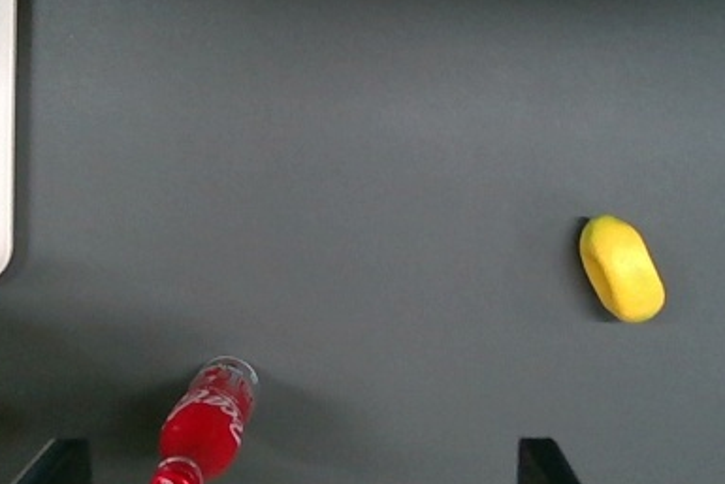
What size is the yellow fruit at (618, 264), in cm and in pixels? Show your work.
Physical span ≈ 8.5 cm
Edges: (595, 217), (645, 318)
Apparent span = √((645 - 595)² + (318 - 217)²) = 113 px
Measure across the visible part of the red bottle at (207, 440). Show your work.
Physical span ≈ 5.3 cm
Edges: (166, 420), (236, 455)
Apparent span = √((236 - 166)² + (455 - 420)²) = 78 px
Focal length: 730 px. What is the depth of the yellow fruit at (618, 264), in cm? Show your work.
Distance from the camera = focal length × physical span / apparent span = 730 × 8.5 / 113 = 54.9 cm
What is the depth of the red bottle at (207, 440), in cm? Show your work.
Distance from the camera = focal length × physical span / apparent span = 730 × 5.3 / 78 = 49.6 cm
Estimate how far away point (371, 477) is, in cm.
60.8
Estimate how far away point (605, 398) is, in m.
0.602
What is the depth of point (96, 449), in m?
0.607
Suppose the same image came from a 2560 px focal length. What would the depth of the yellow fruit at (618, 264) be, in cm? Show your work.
Distance from the camera = focal length × physical span / apparent span = 2560 × 8.5 / 113 = 192.6 cm
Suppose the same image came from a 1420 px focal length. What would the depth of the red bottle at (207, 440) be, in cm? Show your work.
Distance from the camera = focal length × physical span / apparent span = 1420 × 5.3 / 78 = 96.5 cm
